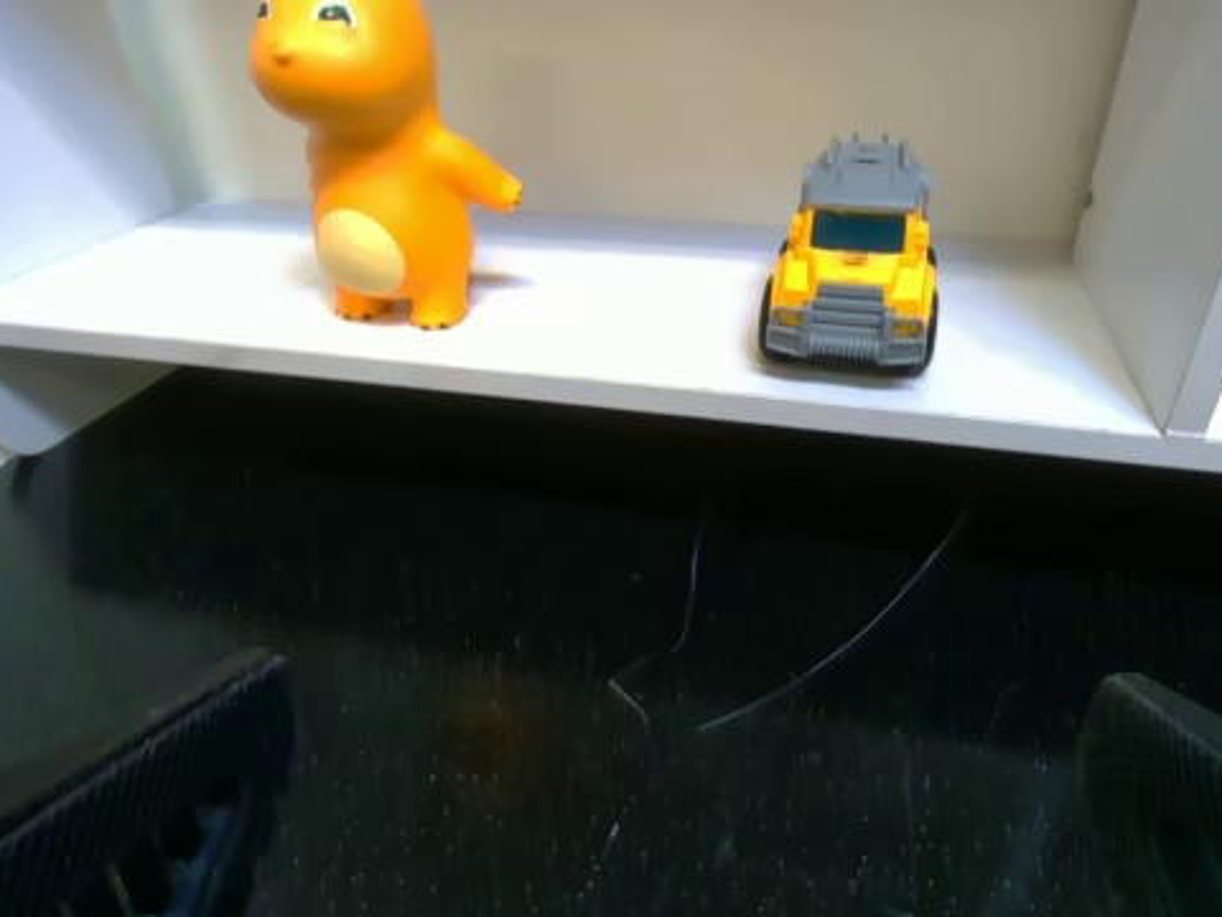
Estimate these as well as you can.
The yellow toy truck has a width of 5.2 cm.
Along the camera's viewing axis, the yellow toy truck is 27.9 cm out.
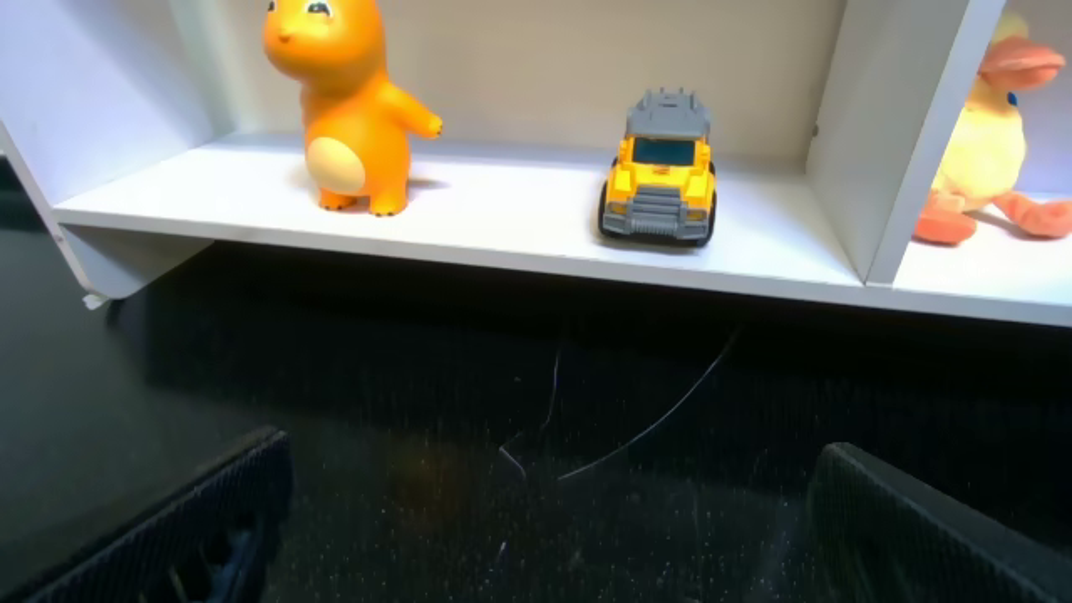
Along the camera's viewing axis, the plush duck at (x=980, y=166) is 29.8 cm out.
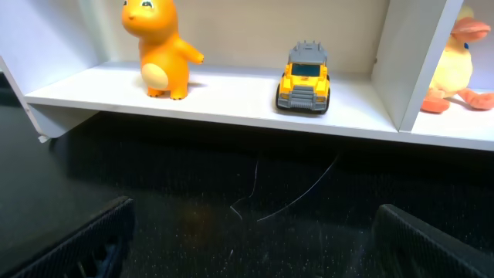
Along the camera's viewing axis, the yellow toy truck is 28.0 cm out.
